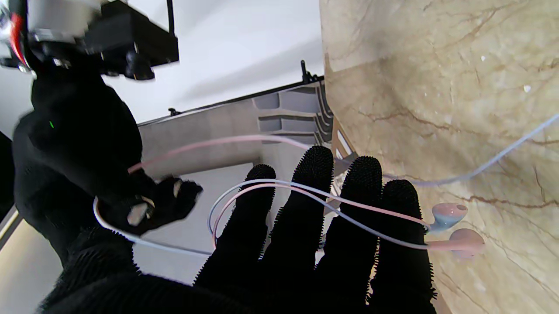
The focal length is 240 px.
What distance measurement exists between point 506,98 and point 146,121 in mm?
1088

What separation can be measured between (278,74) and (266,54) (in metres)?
0.15

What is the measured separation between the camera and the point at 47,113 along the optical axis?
0.446 ft

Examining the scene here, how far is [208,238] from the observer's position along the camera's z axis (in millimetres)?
598

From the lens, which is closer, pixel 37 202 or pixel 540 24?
pixel 37 202

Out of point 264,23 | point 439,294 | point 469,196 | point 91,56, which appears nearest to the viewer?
point 91,56

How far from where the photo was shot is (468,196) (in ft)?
0.91

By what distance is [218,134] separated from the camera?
3.081 feet

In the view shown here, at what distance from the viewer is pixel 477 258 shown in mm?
287

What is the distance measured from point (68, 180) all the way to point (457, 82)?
1.163ft

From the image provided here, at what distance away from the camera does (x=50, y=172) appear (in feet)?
0.46

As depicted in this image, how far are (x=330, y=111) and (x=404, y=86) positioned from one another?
1.799 ft

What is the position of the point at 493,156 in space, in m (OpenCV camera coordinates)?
(0.216, -0.009, 0.230)

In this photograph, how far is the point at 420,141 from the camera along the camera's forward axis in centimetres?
34.7

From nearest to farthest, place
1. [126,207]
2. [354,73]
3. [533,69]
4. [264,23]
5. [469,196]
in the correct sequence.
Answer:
[126,207] → [533,69] → [469,196] → [354,73] → [264,23]

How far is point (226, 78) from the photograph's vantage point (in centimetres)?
153.1

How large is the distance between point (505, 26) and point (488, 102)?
2.53 inches

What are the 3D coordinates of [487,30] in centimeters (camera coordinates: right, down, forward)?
(18.8, -11.8, 20.5)

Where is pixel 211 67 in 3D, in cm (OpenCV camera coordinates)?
(-38.1, -60.3, 147.5)

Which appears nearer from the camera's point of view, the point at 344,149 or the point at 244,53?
the point at 344,149

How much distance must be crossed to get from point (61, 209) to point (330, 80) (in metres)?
0.75

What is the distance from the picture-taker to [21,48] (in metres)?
0.13

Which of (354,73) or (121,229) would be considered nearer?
(121,229)
